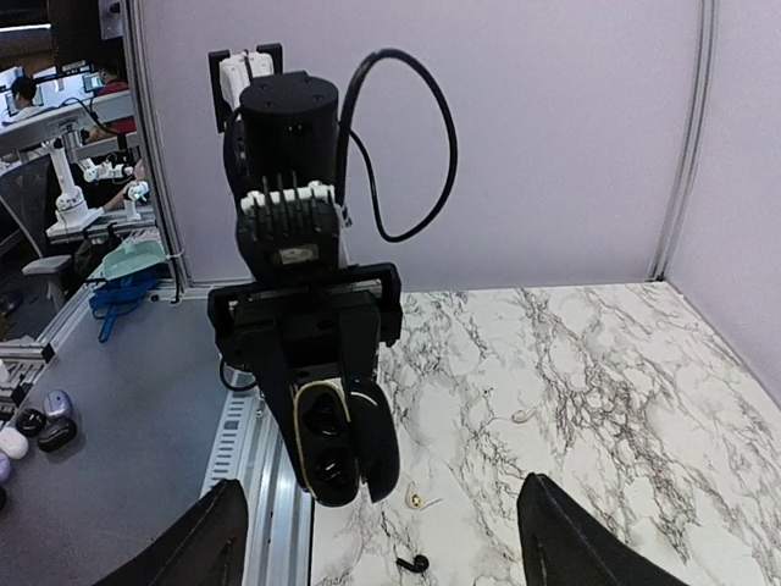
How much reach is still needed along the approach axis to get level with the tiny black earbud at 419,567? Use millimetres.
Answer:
around 127 millimetres
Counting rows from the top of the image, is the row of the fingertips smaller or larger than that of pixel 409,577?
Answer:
smaller
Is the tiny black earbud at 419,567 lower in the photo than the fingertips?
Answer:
yes
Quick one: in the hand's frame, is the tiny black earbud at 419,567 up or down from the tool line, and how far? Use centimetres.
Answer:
down: 29.2 centimetres
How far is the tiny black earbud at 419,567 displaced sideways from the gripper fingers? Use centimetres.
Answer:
right: 3.6 centimetres
